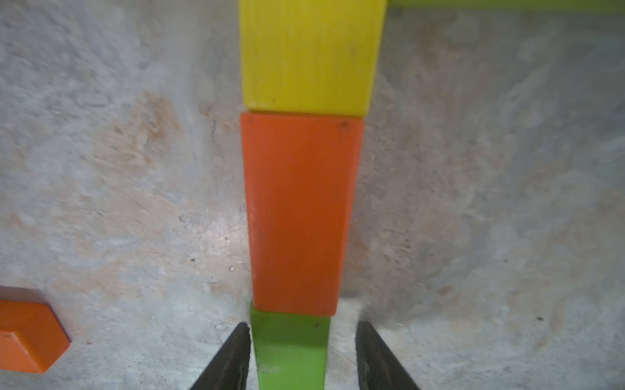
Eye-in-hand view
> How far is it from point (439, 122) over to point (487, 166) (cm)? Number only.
2.2
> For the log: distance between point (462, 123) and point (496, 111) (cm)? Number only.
0.9
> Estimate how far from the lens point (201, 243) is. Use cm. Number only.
8.7
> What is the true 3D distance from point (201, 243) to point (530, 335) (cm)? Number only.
14.7
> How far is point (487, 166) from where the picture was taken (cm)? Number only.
6.9
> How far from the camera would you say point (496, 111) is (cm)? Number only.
6.3
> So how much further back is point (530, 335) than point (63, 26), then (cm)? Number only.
3.7
